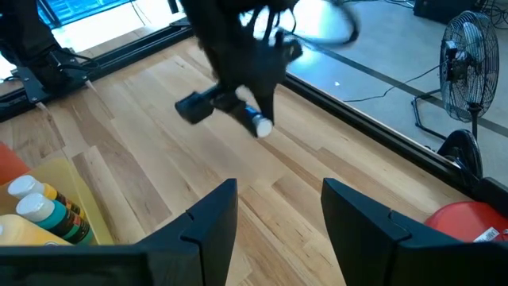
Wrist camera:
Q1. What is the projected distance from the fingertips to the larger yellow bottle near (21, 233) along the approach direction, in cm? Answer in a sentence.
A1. The fingertips would come level with the larger yellow bottle near (21, 233) after a forward move of 8.8 cm.

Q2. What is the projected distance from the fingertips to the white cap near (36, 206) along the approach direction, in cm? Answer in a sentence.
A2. The fingertips would come level with the white cap near (36, 206) after a forward move of 14.2 cm.

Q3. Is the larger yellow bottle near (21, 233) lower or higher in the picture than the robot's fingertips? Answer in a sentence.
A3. The larger yellow bottle near (21, 233) is lower in the picture.

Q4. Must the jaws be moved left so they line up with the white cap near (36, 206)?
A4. Yes.

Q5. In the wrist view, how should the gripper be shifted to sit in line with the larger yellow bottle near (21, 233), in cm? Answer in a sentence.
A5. In the plane perpendicular to the gripper's axis, the tool must move to align with the larger yellow bottle near (21, 233) by 22.3 cm to the left and 10.0 cm down.

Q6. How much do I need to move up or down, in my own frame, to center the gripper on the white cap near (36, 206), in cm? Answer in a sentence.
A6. The up/down move of the end effector in its own frame that lines it up with the white cap near (36, 206) is 10.9 cm down.

